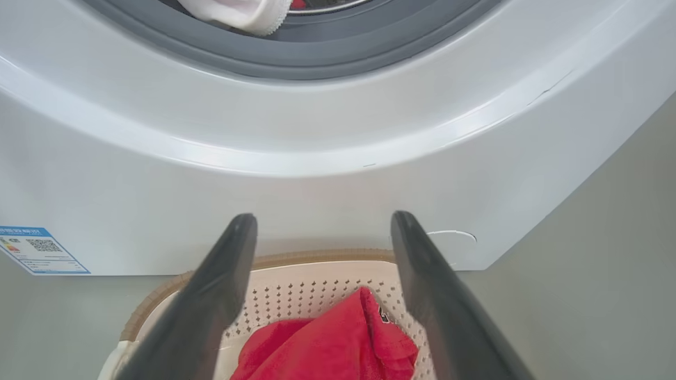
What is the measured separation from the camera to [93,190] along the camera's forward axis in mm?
277

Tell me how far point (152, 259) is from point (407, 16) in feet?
1.177

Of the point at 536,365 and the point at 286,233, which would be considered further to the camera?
the point at 536,365

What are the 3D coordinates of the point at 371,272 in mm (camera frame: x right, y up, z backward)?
(36, -89, -367)

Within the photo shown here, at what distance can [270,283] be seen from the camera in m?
0.352

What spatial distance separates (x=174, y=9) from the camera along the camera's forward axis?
7.89 inches

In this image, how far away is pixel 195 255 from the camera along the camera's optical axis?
381mm

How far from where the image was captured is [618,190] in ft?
2.265

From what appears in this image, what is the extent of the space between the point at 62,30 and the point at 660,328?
2.586 feet

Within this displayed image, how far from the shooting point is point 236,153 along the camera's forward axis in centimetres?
27.8

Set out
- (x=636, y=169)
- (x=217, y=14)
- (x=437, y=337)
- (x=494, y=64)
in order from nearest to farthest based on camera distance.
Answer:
(x=437, y=337)
(x=217, y=14)
(x=494, y=64)
(x=636, y=169)

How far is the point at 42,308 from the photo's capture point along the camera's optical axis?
1.293 ft

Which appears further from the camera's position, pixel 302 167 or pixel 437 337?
pixel 302 167

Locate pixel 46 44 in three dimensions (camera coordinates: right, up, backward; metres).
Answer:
(-0.180, 0.090, -0.197)

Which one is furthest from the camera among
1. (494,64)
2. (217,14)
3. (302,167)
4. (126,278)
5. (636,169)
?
(636,169)

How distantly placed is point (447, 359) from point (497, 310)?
0.486 m

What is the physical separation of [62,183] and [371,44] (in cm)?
26.9

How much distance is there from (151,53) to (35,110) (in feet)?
0.288

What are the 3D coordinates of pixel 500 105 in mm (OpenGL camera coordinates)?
(122, 64, -261)

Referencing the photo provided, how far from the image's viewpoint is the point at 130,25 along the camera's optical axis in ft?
0.652

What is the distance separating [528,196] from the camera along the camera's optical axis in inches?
13.71

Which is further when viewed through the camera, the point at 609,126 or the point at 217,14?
the point at 609,126

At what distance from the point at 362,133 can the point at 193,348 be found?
234 mm
